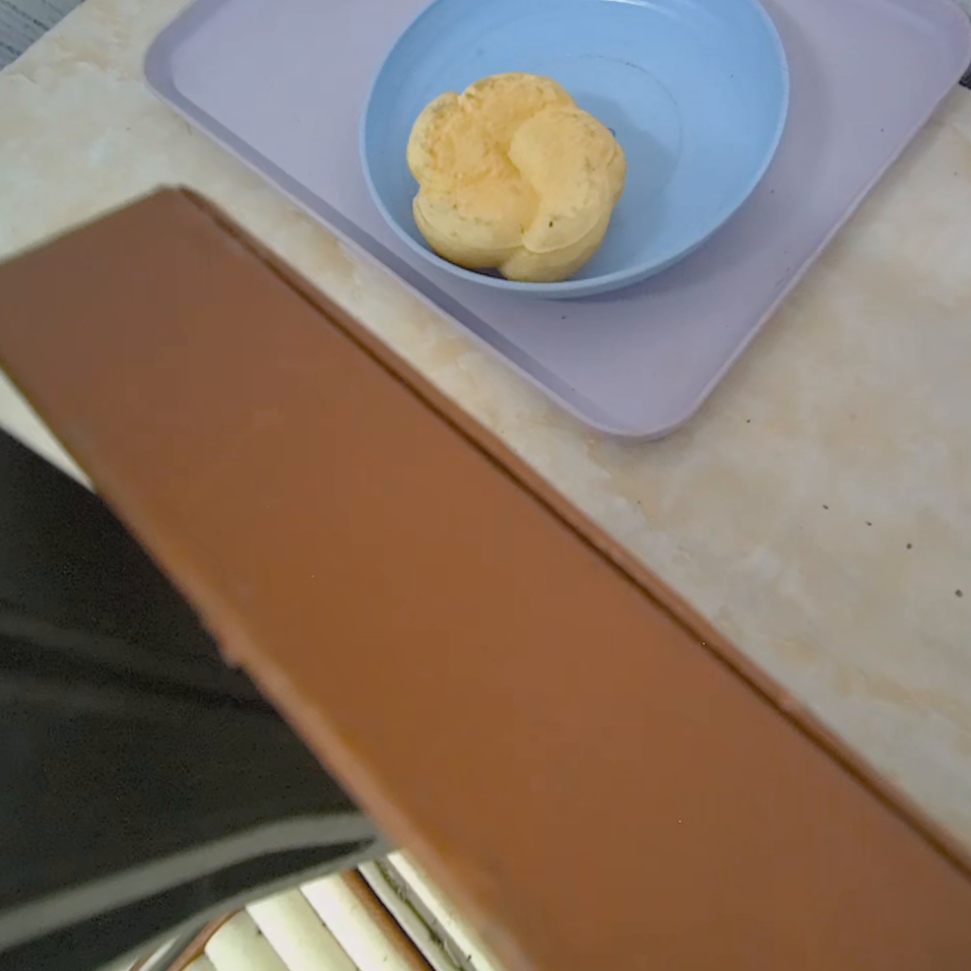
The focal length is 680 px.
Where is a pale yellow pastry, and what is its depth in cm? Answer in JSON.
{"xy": [514, 164], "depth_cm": 29.5}
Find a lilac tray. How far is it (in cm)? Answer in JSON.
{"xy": [270, 54], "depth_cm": 38.2}
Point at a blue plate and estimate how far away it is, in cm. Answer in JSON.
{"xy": [623, 19], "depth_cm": 34.4}
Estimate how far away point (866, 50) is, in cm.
32.8
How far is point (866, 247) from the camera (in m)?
0.299
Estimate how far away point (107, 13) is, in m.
0.415
